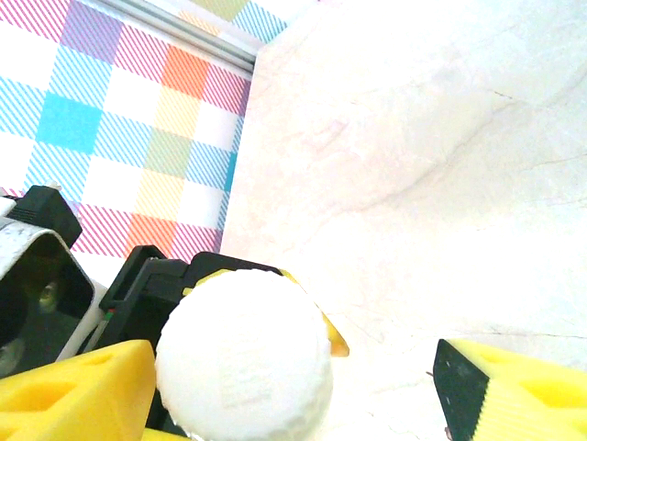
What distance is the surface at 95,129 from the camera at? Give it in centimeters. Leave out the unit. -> 65.3
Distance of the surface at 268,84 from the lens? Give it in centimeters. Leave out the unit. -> 68.0
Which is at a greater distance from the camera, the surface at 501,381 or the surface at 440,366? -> surface at 440,366
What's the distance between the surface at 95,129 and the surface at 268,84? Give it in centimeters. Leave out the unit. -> 32.8
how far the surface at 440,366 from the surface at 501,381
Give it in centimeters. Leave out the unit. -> 2.4
